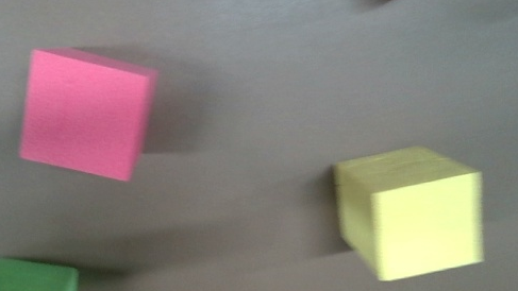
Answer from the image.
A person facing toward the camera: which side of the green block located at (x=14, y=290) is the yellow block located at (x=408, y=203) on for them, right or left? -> left
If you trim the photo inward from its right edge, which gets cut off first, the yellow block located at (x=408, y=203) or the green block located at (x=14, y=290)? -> the yellow block
